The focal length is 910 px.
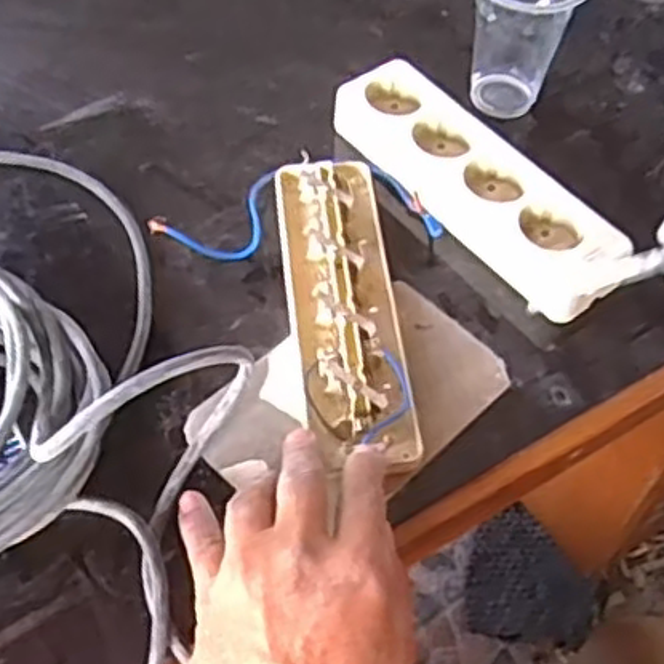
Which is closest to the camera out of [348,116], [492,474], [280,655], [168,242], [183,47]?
[280,655]

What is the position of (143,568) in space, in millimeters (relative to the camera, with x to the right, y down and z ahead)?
(-84, 105, 408)

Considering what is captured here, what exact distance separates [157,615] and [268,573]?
7.5cm

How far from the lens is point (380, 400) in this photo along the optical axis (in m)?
0.449

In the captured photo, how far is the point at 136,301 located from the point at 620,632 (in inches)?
18.40

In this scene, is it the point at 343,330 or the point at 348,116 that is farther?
the point at 348,116

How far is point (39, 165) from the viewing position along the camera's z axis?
1.829 feet

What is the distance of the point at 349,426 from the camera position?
44.9 cm

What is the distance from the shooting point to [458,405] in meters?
0.473

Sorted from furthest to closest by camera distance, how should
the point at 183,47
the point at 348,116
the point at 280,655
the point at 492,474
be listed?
the point at 183,47
the point at 348,116
the point at 492,474
the point at 280,655

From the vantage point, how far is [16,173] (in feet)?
1.820

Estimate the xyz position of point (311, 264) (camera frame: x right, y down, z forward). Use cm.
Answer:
(-1.1, -3.7, 50.3)

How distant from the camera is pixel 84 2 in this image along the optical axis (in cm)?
65.8

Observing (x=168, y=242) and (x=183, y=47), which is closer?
(x=168, y=242)

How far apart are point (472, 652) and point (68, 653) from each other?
852 millimetres

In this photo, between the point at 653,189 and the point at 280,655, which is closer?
the point at 280,655

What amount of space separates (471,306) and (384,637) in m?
0.215

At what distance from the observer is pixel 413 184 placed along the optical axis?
0.548m

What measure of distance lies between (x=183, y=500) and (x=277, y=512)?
6.9cm

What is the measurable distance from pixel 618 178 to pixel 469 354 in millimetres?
172

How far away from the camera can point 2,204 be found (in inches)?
21.30

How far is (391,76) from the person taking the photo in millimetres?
582

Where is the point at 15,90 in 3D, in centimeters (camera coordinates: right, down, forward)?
(-20.6, -15.7, 59.8)
